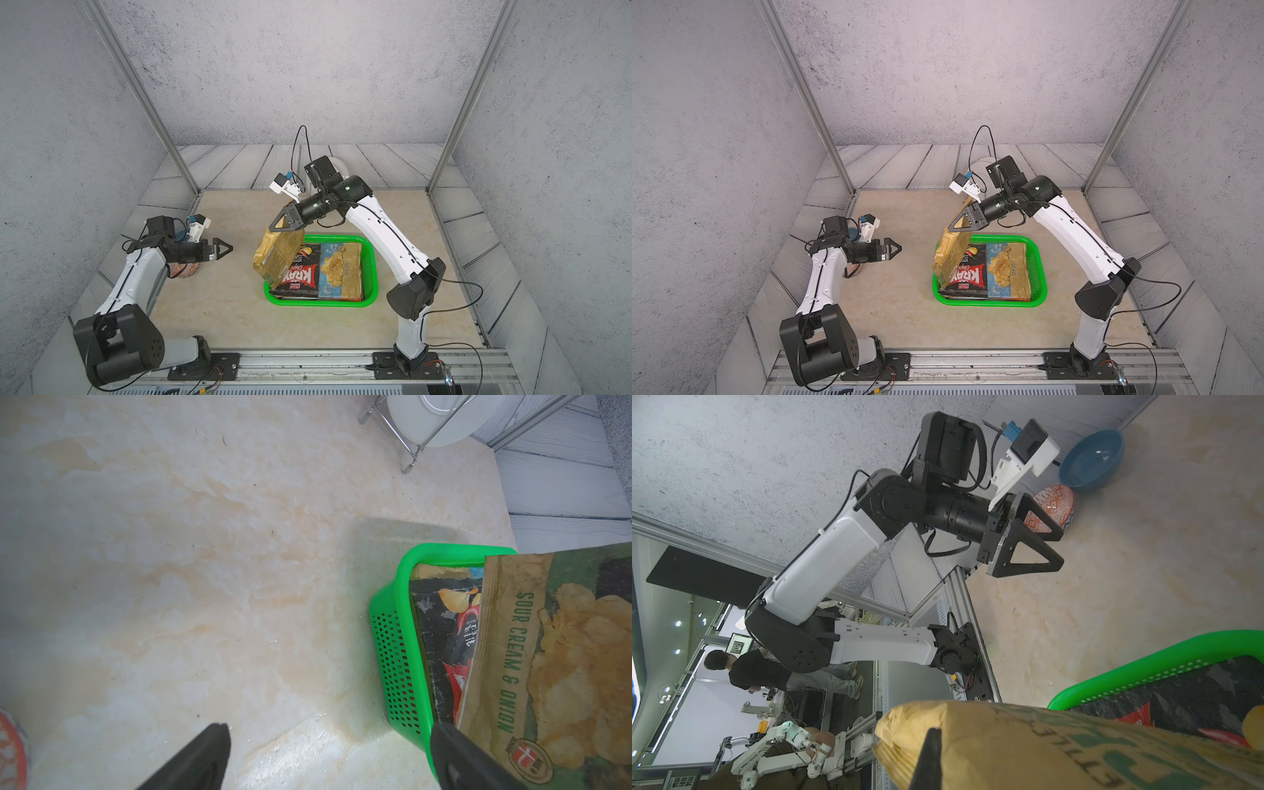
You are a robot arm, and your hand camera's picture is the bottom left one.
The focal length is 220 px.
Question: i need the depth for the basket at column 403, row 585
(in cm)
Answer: The depth is 23.1cm.

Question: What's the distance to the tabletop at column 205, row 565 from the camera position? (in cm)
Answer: I'd estimate 22.2cm.

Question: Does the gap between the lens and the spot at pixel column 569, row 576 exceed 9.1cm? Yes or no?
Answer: yes

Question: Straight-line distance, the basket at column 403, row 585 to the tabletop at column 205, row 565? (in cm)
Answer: Around 20.4cm.

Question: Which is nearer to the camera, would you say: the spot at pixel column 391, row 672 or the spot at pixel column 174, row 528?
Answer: The spot at pixel column 174, row 528 is closer.

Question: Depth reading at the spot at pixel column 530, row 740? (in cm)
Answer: 18.8cm, roughly.

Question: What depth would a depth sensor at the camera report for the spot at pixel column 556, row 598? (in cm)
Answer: It's about 19.6cm away.

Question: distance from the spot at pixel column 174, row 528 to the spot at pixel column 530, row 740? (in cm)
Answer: Roughly 36.8cm in a straight line.

